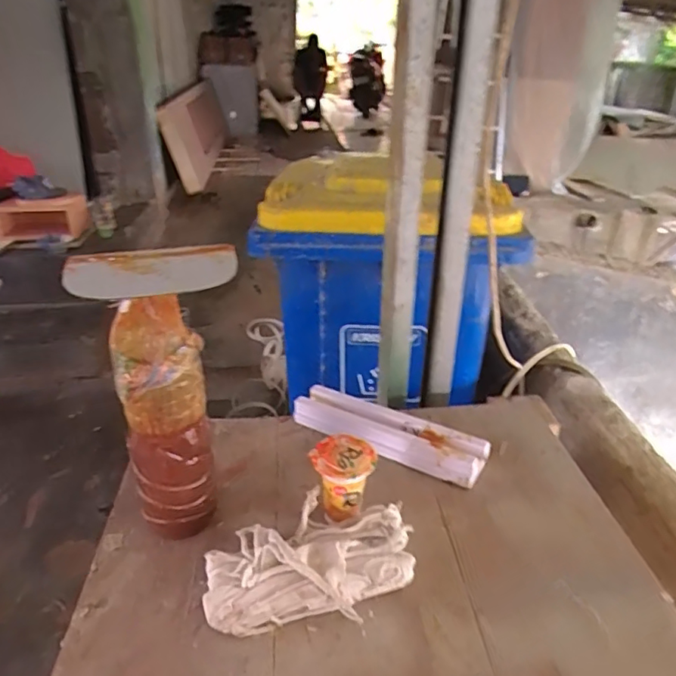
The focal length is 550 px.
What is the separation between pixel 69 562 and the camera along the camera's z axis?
1561mm

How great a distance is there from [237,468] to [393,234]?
39.4cm

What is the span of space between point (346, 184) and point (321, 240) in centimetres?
16.3

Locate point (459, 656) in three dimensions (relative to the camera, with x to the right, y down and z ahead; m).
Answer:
(0.113, 0.297, 0.513)

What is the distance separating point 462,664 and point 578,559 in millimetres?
192

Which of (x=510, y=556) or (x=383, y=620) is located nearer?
(x=383, y=620)

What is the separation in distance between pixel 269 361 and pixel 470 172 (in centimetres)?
185.1

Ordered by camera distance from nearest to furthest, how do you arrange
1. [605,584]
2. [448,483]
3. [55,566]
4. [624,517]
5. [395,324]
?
1. [605,584]
2. [448,483]
3. [395,324]
4. [624,517]
5. [55,566]

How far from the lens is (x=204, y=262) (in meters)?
0.520

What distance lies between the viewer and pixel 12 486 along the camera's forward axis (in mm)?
1915

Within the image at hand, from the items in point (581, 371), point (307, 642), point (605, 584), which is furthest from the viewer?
point (581, 371)

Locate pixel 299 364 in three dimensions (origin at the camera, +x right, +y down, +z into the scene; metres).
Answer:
(-0.097, 0.065, 1.365)

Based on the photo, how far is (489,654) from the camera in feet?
1.689

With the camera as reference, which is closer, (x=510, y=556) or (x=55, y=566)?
(x=510, y=556)

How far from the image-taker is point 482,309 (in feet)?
4.144

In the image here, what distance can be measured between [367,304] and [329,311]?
0.089 meters

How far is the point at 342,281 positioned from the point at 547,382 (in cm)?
57.8

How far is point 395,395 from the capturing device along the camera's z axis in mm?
890

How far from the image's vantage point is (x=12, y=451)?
202.0 cm

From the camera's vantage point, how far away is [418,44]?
664 mm

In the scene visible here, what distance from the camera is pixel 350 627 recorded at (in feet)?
1.760

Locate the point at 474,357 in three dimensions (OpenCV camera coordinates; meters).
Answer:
(0.327, 0.046, 1.318)

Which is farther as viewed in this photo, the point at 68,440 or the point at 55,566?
the point at 68,440
